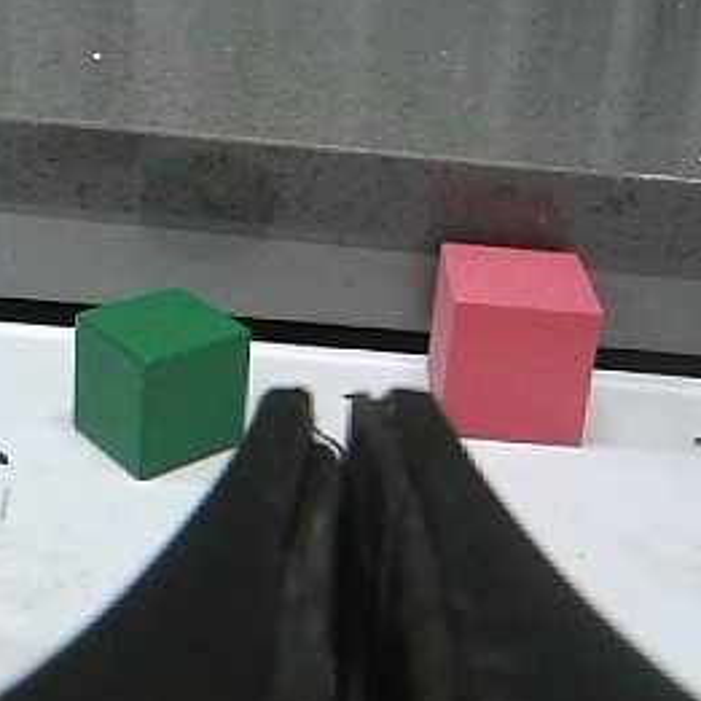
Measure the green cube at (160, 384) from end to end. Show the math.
Actual span ≈ 6.9 cm
Edge pixels: (158, 474), (164, 292)
Span in pixels = √((164 − 158)² + (474 − 292)²) = 182 px
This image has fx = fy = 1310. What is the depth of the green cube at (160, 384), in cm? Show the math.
Distance from the camera = focal length × actual span ÷ span in pixels = 1310 × 6.9 ÷ 182 = 49.7 cm
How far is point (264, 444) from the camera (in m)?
0.110
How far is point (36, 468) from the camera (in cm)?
47.9
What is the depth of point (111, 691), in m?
0.069
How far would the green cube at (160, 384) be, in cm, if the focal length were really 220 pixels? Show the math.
Distance from the camera = focal length × actual span ÷ span in pixels = 220 × 6.9 ÷ 182 = 8.3 cm
